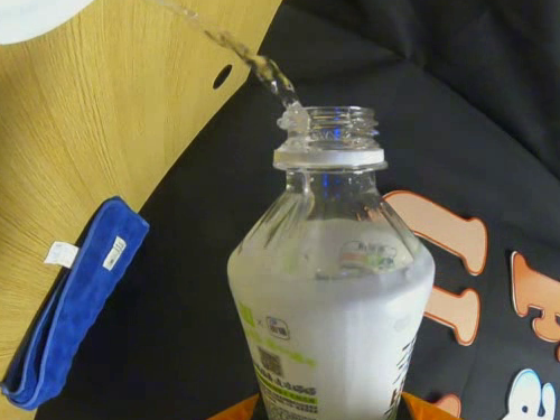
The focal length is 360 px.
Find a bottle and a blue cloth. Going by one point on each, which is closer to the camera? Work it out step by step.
Bottle: at (332, 264), depth ≈ 7.9 cm
Blue cloth: at (48, 339), depth ≈ 32.0 cm
Compare the depths: 7.9 < 32.0
Answer: bottle
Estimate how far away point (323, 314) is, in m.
0.076
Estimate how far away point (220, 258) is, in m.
0.508
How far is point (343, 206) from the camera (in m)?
0.087
